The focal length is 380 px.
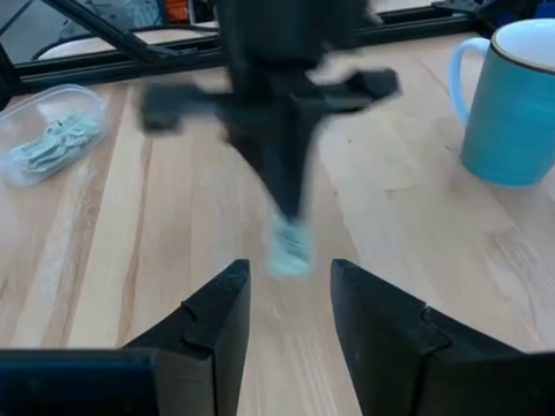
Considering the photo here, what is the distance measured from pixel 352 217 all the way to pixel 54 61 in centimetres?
53.0

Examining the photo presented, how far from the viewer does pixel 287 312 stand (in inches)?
11.15

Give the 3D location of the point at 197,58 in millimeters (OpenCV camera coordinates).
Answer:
(-120, -223, 550)

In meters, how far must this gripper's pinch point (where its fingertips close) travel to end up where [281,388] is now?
0.169

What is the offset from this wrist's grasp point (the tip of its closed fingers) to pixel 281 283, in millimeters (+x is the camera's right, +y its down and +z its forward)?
(-1, 42, 191)

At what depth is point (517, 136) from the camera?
0.324 m

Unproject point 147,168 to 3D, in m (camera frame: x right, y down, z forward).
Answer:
(-0.145, -0.044, 0.408)

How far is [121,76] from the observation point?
1.798ft

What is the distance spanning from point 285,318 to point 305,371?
4.1 centimetres

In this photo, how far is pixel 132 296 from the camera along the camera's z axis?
11.68 inches

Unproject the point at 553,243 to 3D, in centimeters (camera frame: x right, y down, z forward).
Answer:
(22.5, 2.9, 31.8)

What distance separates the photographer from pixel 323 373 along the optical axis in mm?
252

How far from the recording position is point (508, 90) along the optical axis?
30.4 cm

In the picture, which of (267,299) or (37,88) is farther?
(37,88)

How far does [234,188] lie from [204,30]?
413 mm

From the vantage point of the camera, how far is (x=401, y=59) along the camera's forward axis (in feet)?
1.789

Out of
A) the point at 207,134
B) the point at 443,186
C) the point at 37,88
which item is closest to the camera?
the point at 443,186

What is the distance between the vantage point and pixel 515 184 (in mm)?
362

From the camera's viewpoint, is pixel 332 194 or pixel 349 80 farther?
pixel 332 194

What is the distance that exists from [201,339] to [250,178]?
333mm

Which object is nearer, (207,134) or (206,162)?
(206,162)

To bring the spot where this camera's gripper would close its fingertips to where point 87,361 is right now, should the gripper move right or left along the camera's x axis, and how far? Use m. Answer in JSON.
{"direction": "left", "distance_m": 0.021}

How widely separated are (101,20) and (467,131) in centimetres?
48.1

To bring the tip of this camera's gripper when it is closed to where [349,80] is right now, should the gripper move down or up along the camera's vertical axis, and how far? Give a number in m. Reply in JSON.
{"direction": "up", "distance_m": 0.111}

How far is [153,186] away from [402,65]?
384mm

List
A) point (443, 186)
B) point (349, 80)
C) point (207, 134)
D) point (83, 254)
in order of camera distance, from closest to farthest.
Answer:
point (349, 80), point (83, 254), point (443, 186), point (207, 134)

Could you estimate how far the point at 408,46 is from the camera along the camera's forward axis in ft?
1.877
